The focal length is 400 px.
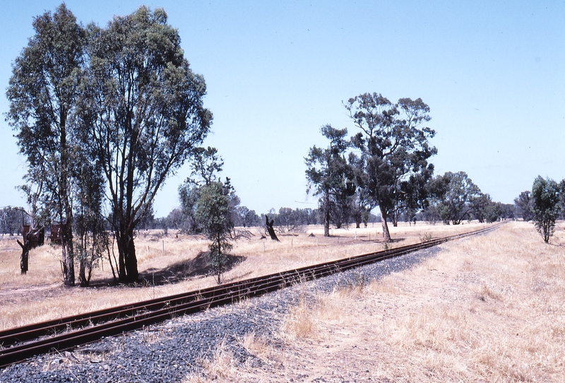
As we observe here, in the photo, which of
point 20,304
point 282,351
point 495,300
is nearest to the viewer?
point 282,351

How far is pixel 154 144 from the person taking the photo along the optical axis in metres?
28.3

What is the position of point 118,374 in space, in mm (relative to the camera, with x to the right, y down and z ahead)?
(-2469, 2755, 6086)

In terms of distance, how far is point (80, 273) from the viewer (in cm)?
2652

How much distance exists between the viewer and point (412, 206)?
4447 centimetres

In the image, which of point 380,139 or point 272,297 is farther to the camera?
point 380,139

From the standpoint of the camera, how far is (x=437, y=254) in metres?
26.8

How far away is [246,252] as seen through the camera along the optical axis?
112 ft

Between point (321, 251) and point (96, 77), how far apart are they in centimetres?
2039

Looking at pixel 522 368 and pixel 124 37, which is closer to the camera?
pixel 522 368

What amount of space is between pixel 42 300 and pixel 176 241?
34234 millimetres

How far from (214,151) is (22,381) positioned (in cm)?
6110

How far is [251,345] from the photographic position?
7.78 metres

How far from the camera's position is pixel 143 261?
129 ft

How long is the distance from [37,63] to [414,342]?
27.6 m

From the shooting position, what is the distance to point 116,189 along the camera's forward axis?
27.5 metres

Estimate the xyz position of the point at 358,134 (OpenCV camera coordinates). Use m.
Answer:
(8.51, -6.37, 45.38)

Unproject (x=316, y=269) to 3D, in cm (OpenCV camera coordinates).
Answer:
(153, 355, 1841)

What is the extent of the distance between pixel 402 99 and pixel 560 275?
87.8 feet

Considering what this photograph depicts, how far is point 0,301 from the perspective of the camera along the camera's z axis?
20688 millimetres

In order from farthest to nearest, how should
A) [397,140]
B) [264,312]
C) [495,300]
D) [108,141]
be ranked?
[397,140]
[108,141]
[495,300]
[264,312]

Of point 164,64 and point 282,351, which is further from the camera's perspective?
point 164,64

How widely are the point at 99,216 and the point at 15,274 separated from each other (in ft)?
40.1
